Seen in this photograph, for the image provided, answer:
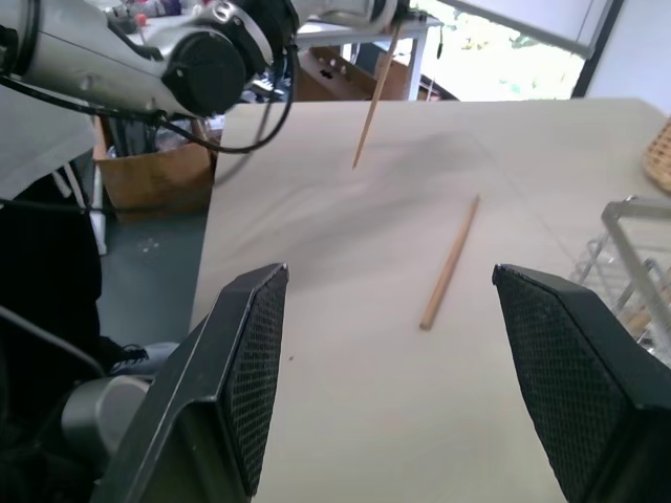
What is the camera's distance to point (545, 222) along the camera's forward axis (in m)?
0.486

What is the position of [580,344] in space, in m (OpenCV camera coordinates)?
(0.040, 0.015, 0.066)

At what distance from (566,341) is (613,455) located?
1.8 cm

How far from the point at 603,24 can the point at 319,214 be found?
39.93 inches

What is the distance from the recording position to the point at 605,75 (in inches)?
40.79

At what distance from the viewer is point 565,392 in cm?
6.9

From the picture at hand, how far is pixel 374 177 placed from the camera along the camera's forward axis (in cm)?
54.2

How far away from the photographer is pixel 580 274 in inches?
11.39

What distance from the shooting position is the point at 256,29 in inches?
12.42

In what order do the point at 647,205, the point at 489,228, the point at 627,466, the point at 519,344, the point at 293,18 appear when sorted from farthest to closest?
the point at 489,228 > the point at 293,18 > the point at 647,205 > the point at 519,344 > the point at 627,466

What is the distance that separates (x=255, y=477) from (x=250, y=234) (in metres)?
0.392

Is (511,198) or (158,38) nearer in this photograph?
(158,38)

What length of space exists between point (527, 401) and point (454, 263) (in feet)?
1.146

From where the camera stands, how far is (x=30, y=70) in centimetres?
24.7

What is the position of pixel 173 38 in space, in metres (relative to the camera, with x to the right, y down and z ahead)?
(-0.110, -0.148, 0.284)

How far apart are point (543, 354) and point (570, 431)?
1.4 cm

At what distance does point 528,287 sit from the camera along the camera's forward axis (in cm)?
8.4

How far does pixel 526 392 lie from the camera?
84 mm

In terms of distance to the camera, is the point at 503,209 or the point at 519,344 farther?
the point at 503,209

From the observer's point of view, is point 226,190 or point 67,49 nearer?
point 67,49

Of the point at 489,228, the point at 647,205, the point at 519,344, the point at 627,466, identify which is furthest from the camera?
the point at 489,228

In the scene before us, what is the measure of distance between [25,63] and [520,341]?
0.987ft

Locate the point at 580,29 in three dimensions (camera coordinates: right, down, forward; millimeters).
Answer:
(652, -584, 1075)
